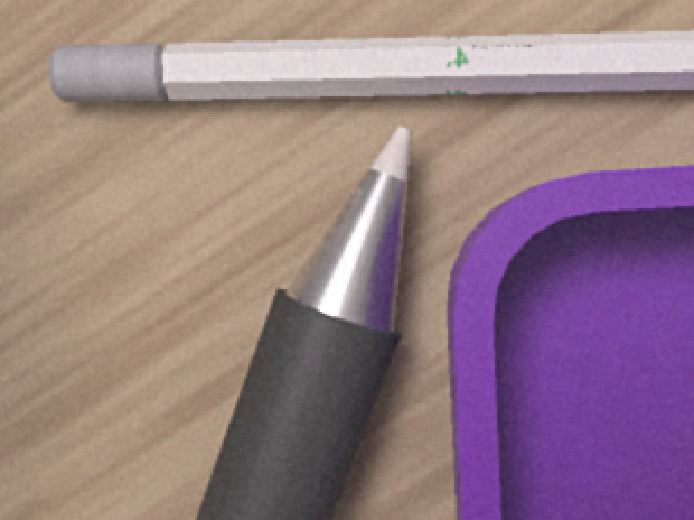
What's the distance to the pencil at (558, 63) from the camera position? Roughly is fine.
Answer: 128mm.
So how far away from us is the marker at (272, 514) in this picture? Roughly is fine.
Answer: 121mm.
How far off is the marker at (272, 514) from the pencil at (558, 63)? Roughly is fine.
Answer: 65mm.
For this image, is pixel (128, 429) less than 300mm away from the camera? (yes/no)
Answer: Yes.
How far back from the lens is pixel (518, 84)? Roughly is fine.
Answer: 130mm.
